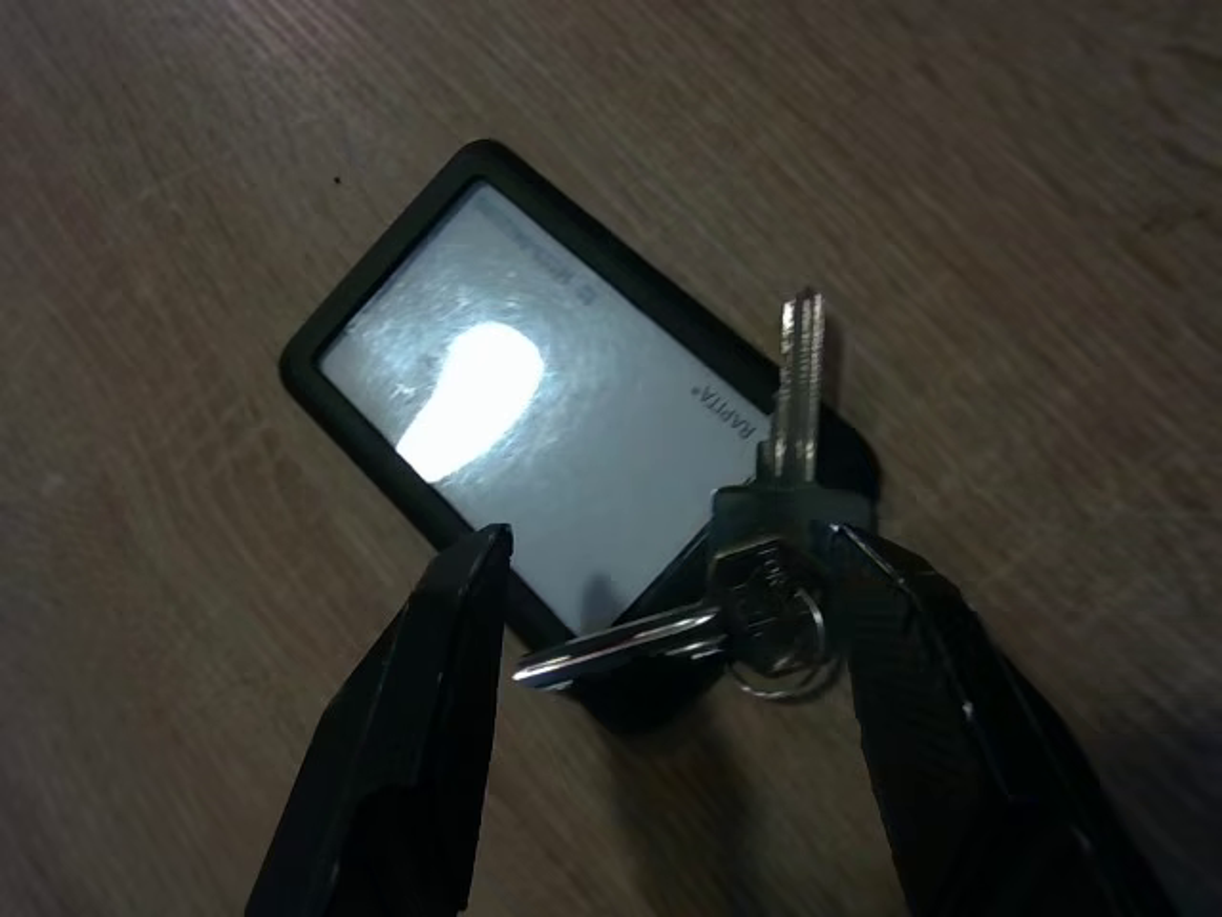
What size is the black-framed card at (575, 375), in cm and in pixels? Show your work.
True size ~ 6.7 cm
Edges: (429, 539), (664, 277)
Size in the image = sqrt((664 - 429)**2 + (539 - 277)**2) = 352 px
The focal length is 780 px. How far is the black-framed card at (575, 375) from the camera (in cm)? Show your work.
Depth = focal length * true size / size in the image = 780 * 6.7 / 352 = 14.8 cm
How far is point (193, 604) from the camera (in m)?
0.17
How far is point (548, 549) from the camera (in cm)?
14.3
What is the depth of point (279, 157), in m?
0.18
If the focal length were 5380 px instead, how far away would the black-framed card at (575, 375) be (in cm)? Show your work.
Depth = focal length * true size / size in the image = 5380 * 6.7 / 352 = 102.4 cm
